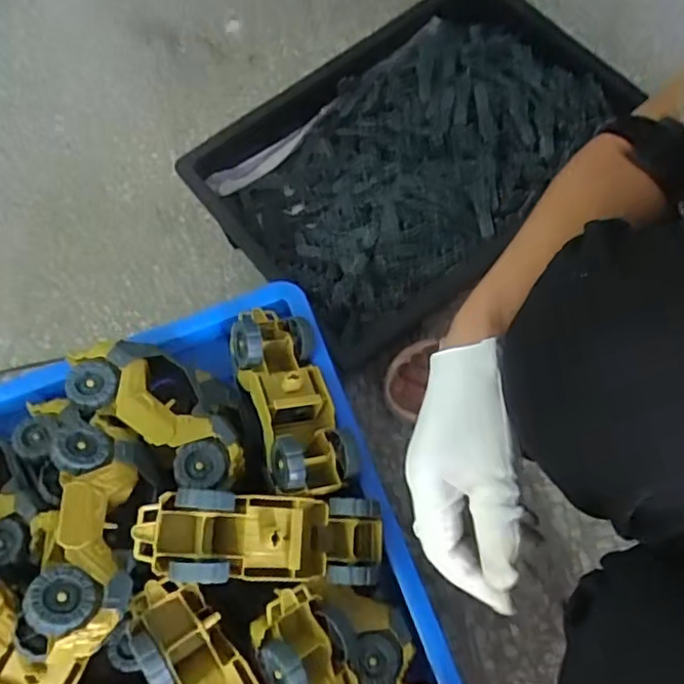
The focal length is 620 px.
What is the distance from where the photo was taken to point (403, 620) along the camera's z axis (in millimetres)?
474

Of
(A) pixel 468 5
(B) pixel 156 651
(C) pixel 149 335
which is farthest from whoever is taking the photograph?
(A) pixel 468 5

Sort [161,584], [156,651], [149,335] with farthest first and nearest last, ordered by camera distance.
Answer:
[149,335], [161,584], [156,651]

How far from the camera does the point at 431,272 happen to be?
0.626 meters

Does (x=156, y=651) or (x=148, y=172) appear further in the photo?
(x=148, y=172)

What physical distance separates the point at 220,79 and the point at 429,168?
0.281 meters

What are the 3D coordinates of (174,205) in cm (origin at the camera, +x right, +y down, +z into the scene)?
(-19.5, -15.9, 72.5)

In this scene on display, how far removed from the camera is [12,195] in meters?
0.729

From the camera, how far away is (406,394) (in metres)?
0.614

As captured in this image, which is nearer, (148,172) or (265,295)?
(265,295)

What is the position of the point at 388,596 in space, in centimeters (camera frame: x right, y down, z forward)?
(3.6, 19.6, 47.8)

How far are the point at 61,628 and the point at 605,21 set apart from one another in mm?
857

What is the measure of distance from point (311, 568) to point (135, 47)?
0.625 meters

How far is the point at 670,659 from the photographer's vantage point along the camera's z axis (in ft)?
0.834

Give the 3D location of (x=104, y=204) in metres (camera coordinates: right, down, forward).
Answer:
(-0.279, -0.161, 0.729)

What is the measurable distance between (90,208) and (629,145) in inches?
22.83

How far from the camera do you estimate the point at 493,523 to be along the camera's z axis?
1.063 feet

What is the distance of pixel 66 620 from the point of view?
367mm

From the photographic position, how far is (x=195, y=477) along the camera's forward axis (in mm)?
463

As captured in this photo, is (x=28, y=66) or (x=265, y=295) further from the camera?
(x=28, y=66)

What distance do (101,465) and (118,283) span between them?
1.018 ft

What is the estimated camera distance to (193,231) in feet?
2.324

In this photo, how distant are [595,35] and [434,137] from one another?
314 millimetres
